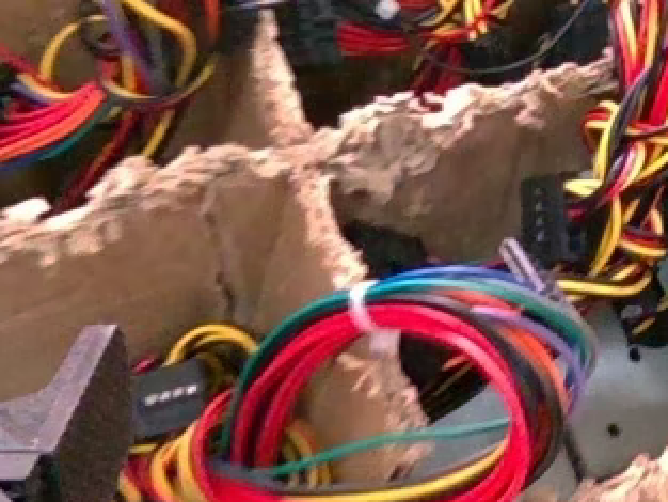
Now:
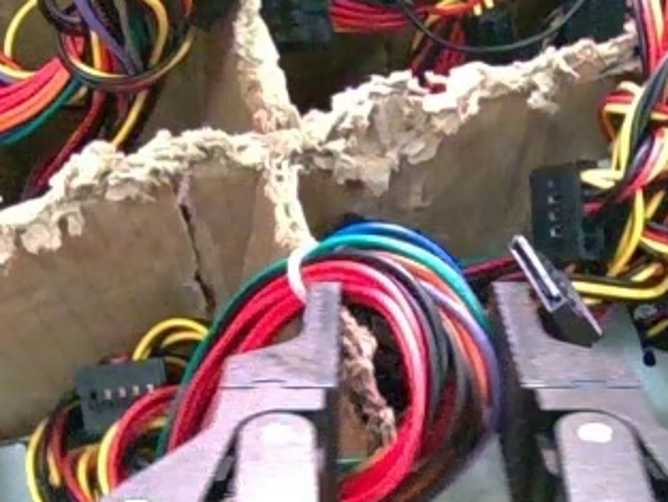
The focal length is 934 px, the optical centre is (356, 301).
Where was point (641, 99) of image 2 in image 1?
[617, 116]
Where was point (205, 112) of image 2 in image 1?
[226, 127]
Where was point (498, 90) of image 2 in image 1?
[490, 109]
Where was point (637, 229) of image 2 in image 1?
[615, 232]
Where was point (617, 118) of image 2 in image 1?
[597, 133]
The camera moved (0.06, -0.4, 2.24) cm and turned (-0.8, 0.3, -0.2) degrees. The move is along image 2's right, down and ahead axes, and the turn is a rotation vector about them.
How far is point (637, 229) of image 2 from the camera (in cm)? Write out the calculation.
In image 1: (615, 232)
Lens distortion: small
Without the rotation = (615, 232) rotated by (0.8, -0.3, 0.2) degrees = (610, 220)
Parallax in x = 610 - 637 = -27 px
Pixels from centre = 610 - 356 = 254 px
Depth = (focal length × move right - pixels from centre × move ahead) / parallax = (934 × 0.06 - 254 × 2.24) / (-27) = (56.04 - 568.96) / (-27) = -512.92 / (-27) = 19.0 cm
